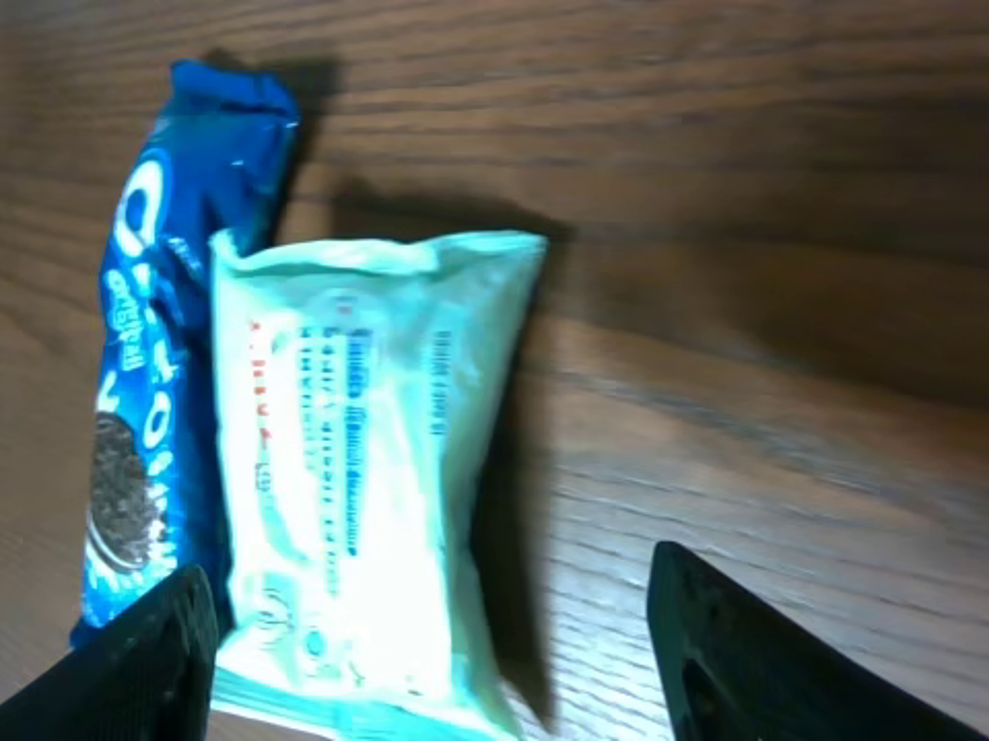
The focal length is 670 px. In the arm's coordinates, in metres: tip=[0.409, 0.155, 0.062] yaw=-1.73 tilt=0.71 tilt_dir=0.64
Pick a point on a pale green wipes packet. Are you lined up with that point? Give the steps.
Pale green wipes packet: at (365, 326)
Where the gripper would land if lowered straight down: (575, 527)
Offset right in the image ~ -0.033 m
Offset up in the image ~ 0.045 m
Image right, in the arm's axes = (cos(yaw), sin(yaw)) = (cos(-1.73), sin(-1.73)) = (-0.159, -0.987)
Image up, in the arm's axes = (-sin(yaw), cos(yaw)) = (0.987, -0.159)
Move = offset right * image right + offset up * image up = -0.033 * (-0.159, -0.987) + 0.045 * (0.987, -0.159) = (0.050, 0.025) m
Goal = tip + move = (0.409, 0.155) + (0.050, 0.025) = (0.459, 0.180) m
Length of the move = sqrt(0.050**2 + 0.025**2) = 0.056 m
Lined up (within 0.02 m)? 0.056 >= 0.02, so no
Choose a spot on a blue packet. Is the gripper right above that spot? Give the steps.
Blue packet: at (209, 167)
Where the gripper would land if lowered straight down: (575, 527)
Offset right in the image ~ -0.092 m
Offset up in the image ~ 0.093 m
Image right, in the arm's axes = (cos(yaw), sin(yaw)) = (cos(-1.73), sin(-1.73)) = (-0.159, -0.987)
Image up, in the arm's axes = (-sin(yaw), cos(yaw)) = (0.987, -0.159)
Move = offset right * image right + offset up * image up = -0.092 * (-0.159, -0.987) + 0.093 * (0.987, -0.159) = (0.106, 0.076) m
Goal = tip + move = (0.409, 0.155) + (0.106, 0.076) = (0.515, 0.231) m
Length of the move = sqrt(0.106**2 + 0.076**2) = 0.130 m
Lined up (within 0.02 m)? 0.130 >= 0.02, so no
